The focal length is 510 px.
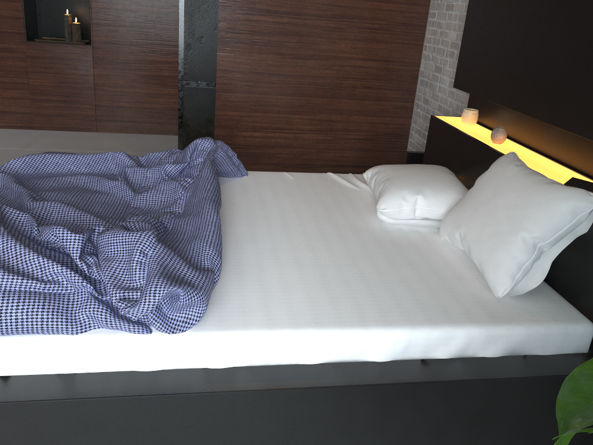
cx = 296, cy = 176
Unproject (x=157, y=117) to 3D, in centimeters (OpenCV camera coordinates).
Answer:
(-133, -57, 488)

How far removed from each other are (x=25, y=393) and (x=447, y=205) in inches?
65.7

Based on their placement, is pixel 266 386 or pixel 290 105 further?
pixel 290 105

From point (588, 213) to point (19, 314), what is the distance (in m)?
1.71

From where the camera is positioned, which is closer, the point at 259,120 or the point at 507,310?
the point at 507,310

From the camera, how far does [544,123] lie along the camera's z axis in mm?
2319

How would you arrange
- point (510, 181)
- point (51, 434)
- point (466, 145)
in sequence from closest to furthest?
point (51, 434) → point (510, 181) → point (466, 145)

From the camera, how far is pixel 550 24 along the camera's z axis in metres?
2.12

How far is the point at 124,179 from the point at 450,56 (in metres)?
2.27

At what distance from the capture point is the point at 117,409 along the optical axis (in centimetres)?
133

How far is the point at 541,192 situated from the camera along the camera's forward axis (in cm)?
175

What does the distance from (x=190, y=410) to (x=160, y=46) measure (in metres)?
3.89

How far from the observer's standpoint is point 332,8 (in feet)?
11.8

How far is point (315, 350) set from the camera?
1.48m

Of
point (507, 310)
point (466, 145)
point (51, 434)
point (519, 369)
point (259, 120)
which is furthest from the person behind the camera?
point (259, 120)

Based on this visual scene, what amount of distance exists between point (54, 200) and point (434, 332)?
4.79 ft

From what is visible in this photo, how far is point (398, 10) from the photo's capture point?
145 inches

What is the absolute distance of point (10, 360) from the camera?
1338 mm

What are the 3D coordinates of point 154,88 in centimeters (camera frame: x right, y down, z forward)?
(-132, -83, 479)

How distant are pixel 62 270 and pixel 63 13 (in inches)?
162

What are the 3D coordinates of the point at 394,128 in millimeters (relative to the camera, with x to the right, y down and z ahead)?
(760, -373, 3985)

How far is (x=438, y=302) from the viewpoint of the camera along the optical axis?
1.68m

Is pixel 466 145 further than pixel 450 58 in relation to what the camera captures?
No
